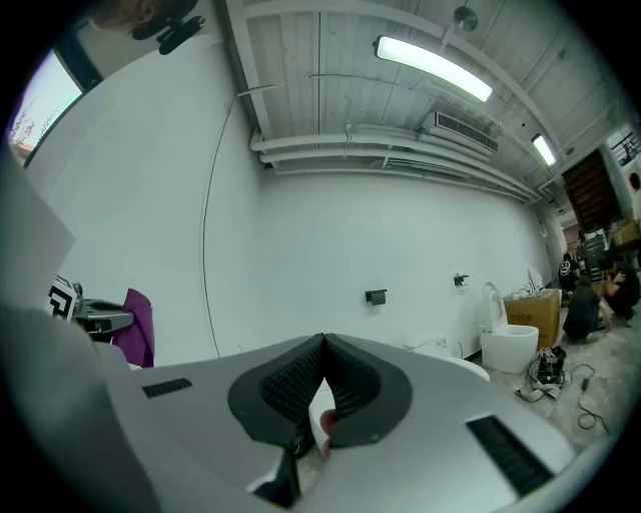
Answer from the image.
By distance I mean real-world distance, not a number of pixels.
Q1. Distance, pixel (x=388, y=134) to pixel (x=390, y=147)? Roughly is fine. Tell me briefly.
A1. approx 0.2 m

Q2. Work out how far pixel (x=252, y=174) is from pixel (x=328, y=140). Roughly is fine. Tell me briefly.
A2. Around 0.9 m.

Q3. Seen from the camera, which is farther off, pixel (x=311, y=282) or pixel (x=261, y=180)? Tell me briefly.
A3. Pixel (x=261, y=180), by depth.

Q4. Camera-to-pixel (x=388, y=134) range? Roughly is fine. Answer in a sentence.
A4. It's roughly 1.4 m from the lens.

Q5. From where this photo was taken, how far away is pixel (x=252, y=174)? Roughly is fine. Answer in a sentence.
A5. The depth is 1.4 m.

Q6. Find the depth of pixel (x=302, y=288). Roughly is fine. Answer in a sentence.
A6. I'd say 1.4 m.

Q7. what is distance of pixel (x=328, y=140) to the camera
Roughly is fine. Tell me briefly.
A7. Somewhere near 1.3 m.

